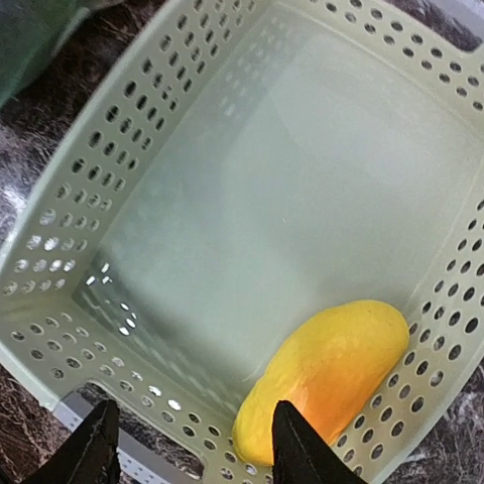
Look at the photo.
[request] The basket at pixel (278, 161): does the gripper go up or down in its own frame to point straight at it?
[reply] up
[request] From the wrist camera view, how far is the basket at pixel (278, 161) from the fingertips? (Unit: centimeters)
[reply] 16.0 centimetres
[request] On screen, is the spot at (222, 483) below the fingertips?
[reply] yes
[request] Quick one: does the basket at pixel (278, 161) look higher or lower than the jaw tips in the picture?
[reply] higher
